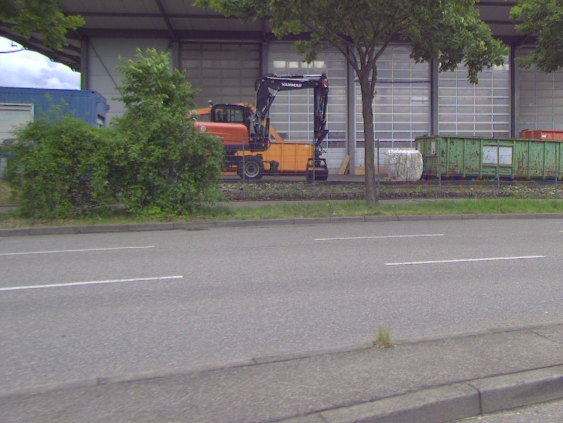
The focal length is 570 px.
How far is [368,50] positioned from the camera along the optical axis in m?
15.8

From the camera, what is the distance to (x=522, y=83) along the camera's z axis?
33004 mm

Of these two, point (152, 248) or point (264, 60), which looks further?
point (264, 60)

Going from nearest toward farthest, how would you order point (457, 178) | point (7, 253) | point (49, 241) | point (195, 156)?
point (7, 253)
point (49, 241)
point (195, 156)
point (457, 178)

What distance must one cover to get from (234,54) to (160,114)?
19.5 meters

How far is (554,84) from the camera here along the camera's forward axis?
108ft

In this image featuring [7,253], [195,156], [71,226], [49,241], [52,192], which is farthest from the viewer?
[195,156]

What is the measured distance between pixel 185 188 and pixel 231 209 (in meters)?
1.35

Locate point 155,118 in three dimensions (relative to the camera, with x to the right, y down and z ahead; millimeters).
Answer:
(-3085, -2248, 14509)

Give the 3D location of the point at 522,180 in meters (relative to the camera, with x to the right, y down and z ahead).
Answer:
(10.09, -1.21, 22.87)

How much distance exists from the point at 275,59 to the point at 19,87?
15976 mm

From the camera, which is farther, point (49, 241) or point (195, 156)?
point (195, 156)

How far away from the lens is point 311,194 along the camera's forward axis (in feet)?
67.4

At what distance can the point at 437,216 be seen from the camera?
1555cm

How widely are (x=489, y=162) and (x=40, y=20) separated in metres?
17.0

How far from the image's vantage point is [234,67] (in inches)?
1298

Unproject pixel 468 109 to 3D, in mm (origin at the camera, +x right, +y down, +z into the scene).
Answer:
(11318, -5903, 33142)

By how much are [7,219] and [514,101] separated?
28487 millimetres

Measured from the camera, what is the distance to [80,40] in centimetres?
3241

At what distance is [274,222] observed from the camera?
14.2 m

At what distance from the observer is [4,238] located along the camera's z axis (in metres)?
11.6

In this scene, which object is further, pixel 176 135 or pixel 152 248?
pixel 176 135

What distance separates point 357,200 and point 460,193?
12.9 feet
